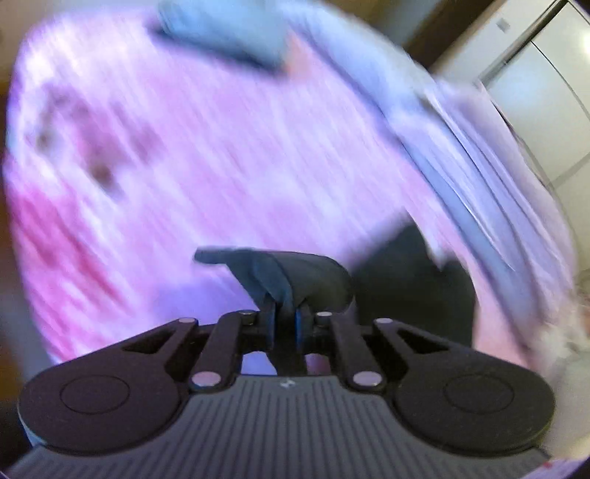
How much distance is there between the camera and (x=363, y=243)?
0.432 meters

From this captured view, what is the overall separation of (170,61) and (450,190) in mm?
692

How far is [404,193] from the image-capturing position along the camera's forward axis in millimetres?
564

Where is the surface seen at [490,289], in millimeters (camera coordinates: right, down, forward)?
(545, 130, 588)

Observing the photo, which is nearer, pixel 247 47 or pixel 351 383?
pixel 351 383

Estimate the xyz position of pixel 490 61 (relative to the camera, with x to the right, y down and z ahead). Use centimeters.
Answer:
(153.0, -134.9, 131.7)

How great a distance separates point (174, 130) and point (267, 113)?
19.1 centimetres

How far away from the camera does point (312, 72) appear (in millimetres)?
654

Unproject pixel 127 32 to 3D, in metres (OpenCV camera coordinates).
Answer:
(-0.349, -0.452, 0.396)

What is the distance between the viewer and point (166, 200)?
30.2cm

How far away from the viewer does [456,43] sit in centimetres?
141.5

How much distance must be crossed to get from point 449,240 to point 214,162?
1.757 feet

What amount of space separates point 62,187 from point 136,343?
28.0cm

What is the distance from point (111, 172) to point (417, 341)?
0.343m

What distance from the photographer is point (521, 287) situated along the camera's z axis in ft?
1.775

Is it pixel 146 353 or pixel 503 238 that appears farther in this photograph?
pixel 503 238

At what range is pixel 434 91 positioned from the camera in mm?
545

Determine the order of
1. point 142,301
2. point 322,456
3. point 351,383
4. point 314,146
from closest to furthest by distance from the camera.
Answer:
1. point 322,456
2. point 351,383
3. point 142,301
4. point 314,146

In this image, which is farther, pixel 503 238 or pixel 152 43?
pixel 503 238

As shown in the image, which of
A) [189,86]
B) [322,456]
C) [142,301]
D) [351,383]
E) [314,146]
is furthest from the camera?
[314,146]

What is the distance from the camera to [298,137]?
0.485 m

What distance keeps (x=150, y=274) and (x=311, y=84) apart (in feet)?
1.931

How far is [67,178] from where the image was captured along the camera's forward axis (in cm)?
24.3
